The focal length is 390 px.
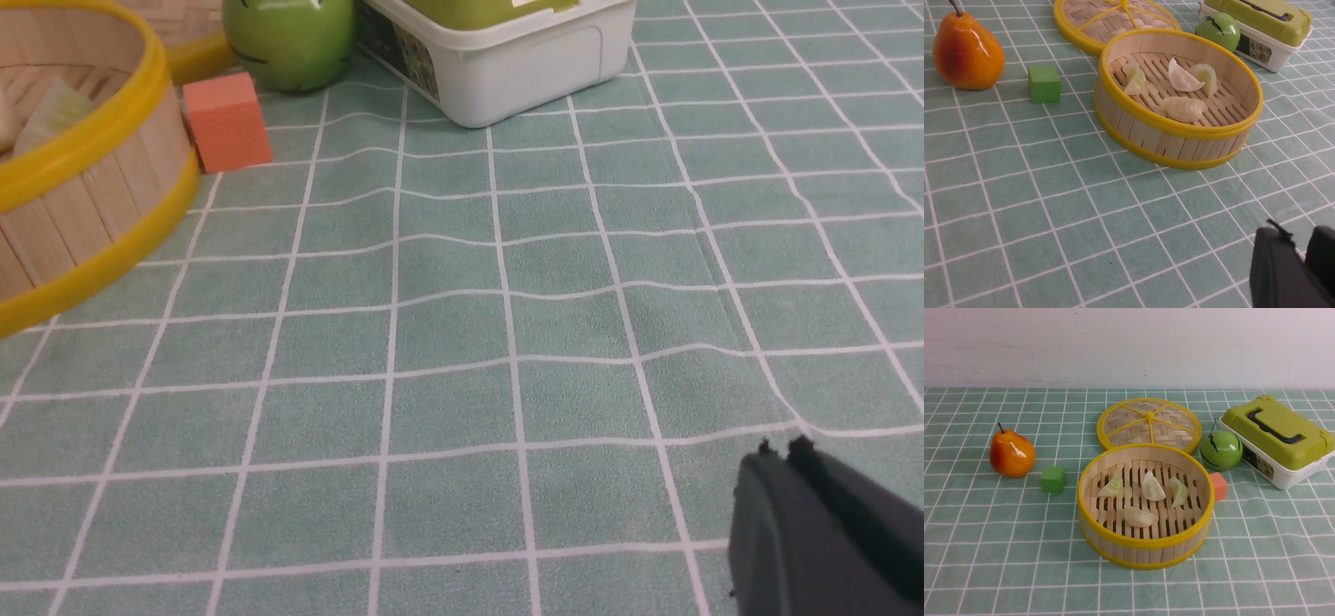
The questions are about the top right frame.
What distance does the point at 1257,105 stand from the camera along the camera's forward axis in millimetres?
492

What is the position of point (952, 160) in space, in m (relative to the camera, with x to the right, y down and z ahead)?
(-0.184, 0.007, 0.414)

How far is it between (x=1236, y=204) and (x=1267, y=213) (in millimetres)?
40

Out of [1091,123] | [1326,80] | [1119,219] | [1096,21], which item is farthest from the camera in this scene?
[1326,80]

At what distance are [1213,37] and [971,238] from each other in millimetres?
472

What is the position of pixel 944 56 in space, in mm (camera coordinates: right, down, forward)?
(-208, -110, 449)

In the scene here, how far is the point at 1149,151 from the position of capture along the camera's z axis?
0.46 m

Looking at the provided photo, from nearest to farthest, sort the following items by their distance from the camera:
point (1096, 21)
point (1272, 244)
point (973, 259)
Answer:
point (1272, 244), point (973, 259), point (1096, 21)

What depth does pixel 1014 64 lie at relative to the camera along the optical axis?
1.822 feet

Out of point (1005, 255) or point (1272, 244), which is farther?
point (1005, 255)

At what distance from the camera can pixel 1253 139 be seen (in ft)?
1.87

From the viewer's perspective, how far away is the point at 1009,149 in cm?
44.3

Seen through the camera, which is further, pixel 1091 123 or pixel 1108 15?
pixel 1108 15

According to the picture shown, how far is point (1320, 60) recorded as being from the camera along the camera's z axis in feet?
2.74

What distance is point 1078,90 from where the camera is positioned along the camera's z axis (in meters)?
0.55

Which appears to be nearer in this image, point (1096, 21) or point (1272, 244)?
point (1272, 244)

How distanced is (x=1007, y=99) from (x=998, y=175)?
0.415 ft

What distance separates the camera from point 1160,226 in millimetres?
413

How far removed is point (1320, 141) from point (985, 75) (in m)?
0.50

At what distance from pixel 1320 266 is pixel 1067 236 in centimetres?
30.2

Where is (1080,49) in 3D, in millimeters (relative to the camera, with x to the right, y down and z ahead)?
(-78, -167, 627)

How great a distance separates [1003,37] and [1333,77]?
2.099 feet

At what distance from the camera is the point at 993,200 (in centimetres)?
39.3
